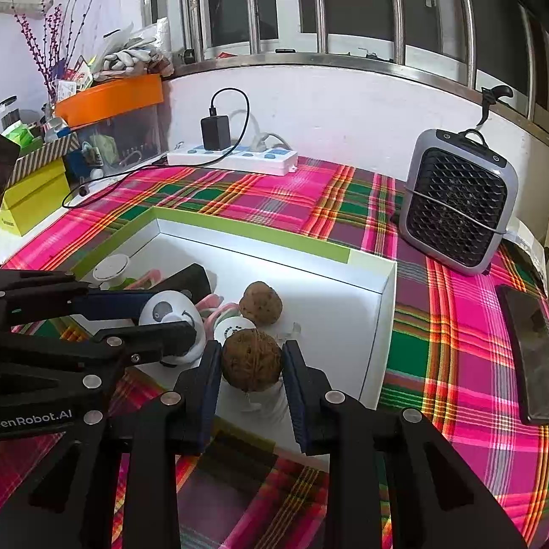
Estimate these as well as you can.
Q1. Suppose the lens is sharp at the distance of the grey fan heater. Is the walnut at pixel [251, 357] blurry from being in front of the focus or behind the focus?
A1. In front of the focus

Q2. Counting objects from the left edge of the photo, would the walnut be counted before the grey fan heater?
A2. Yes

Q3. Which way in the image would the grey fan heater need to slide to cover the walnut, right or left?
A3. Left

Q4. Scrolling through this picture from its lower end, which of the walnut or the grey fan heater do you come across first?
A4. The walnut

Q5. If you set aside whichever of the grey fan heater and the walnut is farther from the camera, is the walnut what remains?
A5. Yes

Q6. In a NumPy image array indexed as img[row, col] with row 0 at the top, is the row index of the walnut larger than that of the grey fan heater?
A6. Yes

